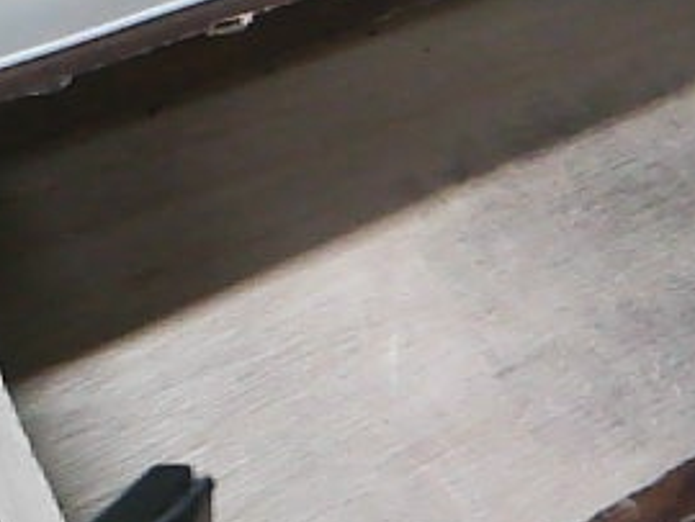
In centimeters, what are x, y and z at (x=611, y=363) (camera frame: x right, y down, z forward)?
(6.2, 2.4, 29.4)

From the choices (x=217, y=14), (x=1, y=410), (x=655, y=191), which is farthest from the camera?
(x=655, y=191)

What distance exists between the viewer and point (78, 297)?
0.332 metres

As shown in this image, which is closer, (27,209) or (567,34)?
(27,209)

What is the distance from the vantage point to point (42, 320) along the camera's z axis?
327mm

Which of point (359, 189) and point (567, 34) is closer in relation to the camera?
point (359, 189)

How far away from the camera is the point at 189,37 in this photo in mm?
248

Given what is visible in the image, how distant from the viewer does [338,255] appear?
331 millimetres

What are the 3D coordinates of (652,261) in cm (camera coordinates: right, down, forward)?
(7.7, 0.0, 31.7)

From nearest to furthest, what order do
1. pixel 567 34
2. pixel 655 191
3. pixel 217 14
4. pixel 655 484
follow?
pixel 655 484, pixel 217 14, pixel 655 191, pixel 567 34

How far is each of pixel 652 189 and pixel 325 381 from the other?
105 mm

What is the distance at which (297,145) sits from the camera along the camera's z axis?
366mm

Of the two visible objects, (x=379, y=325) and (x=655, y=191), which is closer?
(x=379, y=325)

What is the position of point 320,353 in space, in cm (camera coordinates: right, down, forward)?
(-0.6, 2.2, 30.8)

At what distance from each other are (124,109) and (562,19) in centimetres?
19.0

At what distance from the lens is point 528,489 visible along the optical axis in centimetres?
27.3

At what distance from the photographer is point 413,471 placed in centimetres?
28.1

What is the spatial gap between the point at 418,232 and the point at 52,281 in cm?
9.3

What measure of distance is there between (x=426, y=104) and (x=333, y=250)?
6.5 cm

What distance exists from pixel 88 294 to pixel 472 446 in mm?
109

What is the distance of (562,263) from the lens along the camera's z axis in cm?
32.0

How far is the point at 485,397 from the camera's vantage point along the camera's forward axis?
0.292m

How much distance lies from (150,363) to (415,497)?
7.6 centimetres
